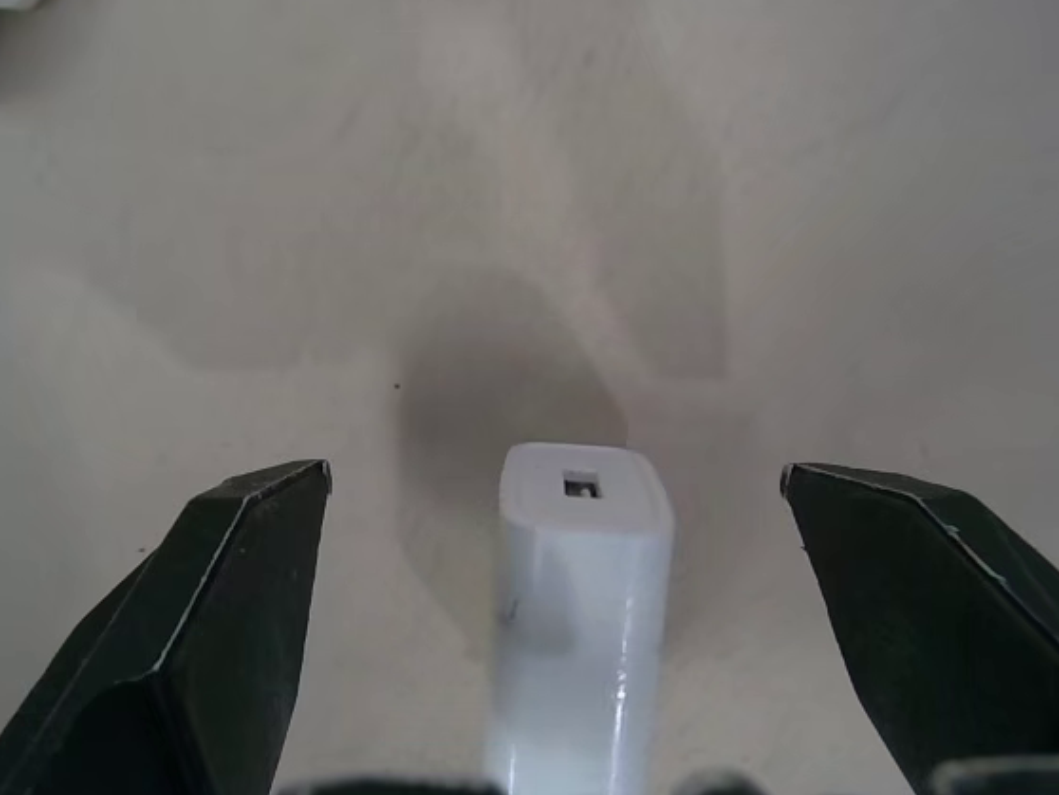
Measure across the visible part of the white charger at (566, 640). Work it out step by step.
Real span ~ 2.1 cm
Edge pixels: (495, 637), (660, 645)
Span in the image = sqrt((660 - 495)**2 + (645 - 637)**2) = 165 px
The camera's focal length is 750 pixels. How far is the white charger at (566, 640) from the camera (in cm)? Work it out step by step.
Distance from the camera = focal length * real span / span in the image = 750 * 2.1 / 165 = 9.5 cm
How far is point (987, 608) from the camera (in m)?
0.066
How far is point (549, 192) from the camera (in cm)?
11.7
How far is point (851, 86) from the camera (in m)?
0.111
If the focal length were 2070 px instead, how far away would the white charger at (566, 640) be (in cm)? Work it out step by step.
Distance from the camera = focal length * real span / span in the image = 2070 * 2.1 / 165 = 26.3 cm
